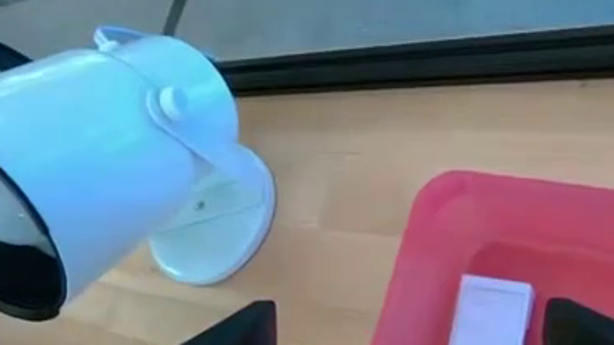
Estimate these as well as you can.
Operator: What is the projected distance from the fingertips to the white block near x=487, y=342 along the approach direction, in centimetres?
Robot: 12.1
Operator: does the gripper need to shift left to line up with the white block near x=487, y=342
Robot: No.
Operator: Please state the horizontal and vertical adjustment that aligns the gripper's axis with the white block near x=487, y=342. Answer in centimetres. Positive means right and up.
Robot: 4.7, -8.1
